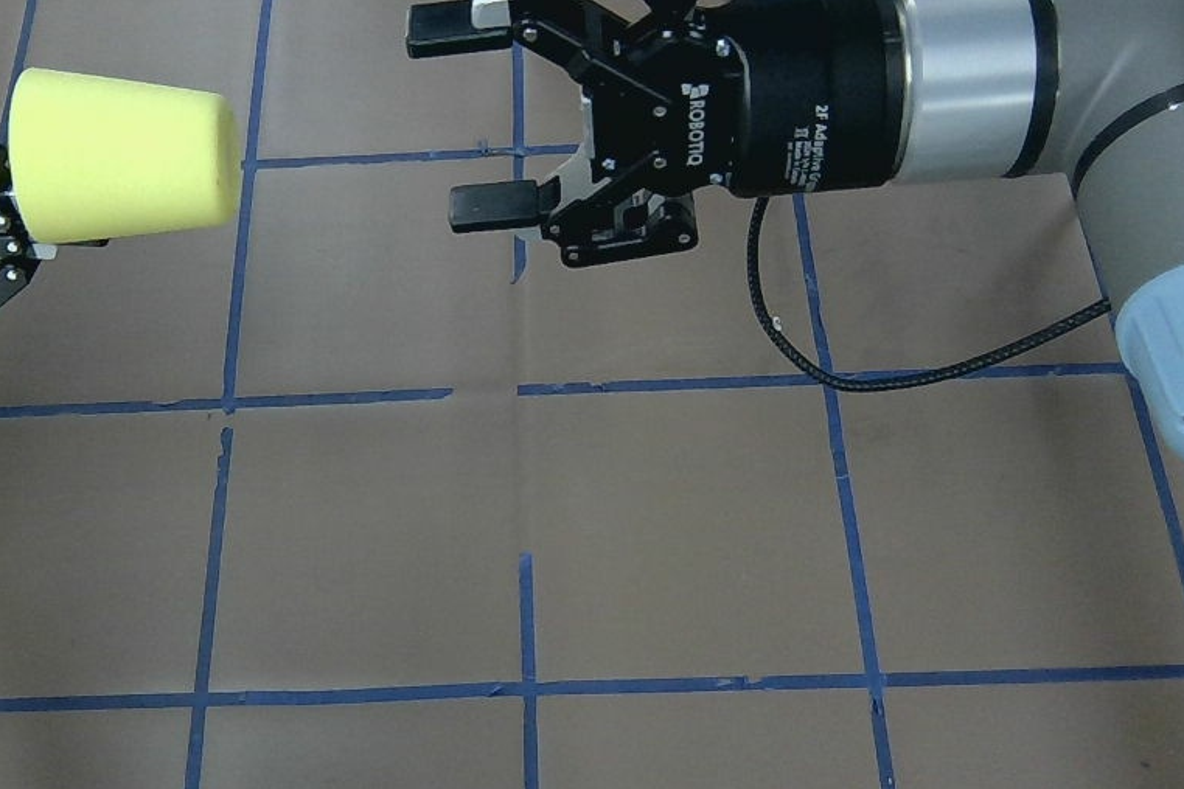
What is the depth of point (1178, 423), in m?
0.326
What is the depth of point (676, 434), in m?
0.863
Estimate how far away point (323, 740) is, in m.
0.778
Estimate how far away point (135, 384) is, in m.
0.907
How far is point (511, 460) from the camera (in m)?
0.861
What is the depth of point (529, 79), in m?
1.011
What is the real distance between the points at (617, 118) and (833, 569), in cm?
50.4
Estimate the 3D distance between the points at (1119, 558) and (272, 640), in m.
0.630
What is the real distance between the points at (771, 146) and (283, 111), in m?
0.715
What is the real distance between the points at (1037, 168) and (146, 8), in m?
0.932
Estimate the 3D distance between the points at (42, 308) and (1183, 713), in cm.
93.8
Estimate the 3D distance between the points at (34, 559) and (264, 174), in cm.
38.5
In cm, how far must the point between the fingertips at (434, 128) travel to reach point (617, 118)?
7.3
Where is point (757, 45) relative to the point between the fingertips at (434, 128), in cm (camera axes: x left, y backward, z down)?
-11.5, 5.0, -1.6
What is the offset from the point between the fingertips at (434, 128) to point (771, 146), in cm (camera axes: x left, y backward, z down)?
-12.2, 4.1, 1.7
